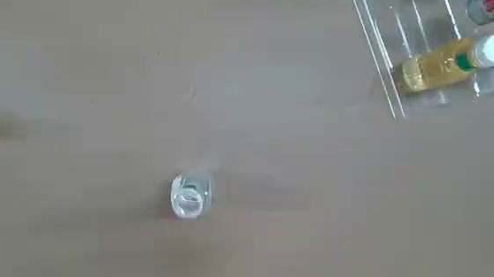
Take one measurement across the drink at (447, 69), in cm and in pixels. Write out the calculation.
Real span: about 5.9 cm
Edge pixels: (441, 48), (452, 83)
Span in the image = sqrt((452 - 441)^2 + (83 - 48)^2) = 37 px
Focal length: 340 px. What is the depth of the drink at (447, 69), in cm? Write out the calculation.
Distance from the camera = focal length * real span / span in the image = 340 * 5.9 / 37 = 54.2 cm
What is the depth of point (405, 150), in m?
0.637
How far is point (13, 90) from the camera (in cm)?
64.7
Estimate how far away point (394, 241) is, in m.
0.652
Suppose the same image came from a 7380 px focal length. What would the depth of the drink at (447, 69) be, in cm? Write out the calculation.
Distance from the camera = focal length * real span / span in the image = 7380 * 5.9 / 37 = 1176.8 cm
